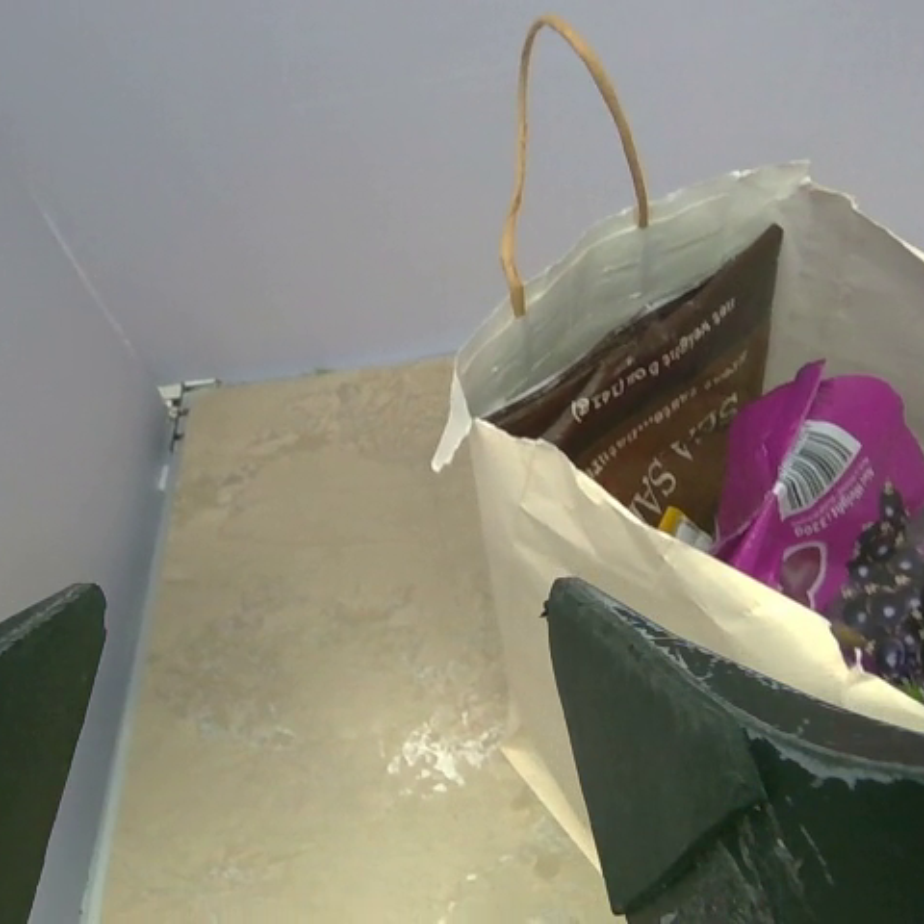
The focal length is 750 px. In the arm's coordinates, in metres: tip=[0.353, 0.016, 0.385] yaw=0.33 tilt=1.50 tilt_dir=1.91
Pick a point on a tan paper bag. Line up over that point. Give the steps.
Tan paper bag: at (867, 303)
Where the gripper would land: (480, 893)
Gap right in the picture ≈ 0.206 m
Gap up in the picture ≈ 0.180 m
Picture right, in the arm's axes = (cos(yaw), sin(yaw)) = (cos(0.33), sin(0.33)) = (0.946, 0.324)
Picture up, in the arm's axes = (-sin(yaw), cos(yaw)) = (-0.324, 0.946)
Move = gap right × picture right + gap up × picture up = 0.206 × (0.946, 0.324) + 0.180 × (-0.324, 0.946) = (0.137, 0.237) m
Target = tip + move = (0.353, 0.016) + (0.137, 0.237) = (0.490, 0.253) m
Length of the move = √(0.137² + 0.237²) = 0.274 m
Lined up to begin with (within 0.02 m)? 0.274 ≥ 0.02, so no
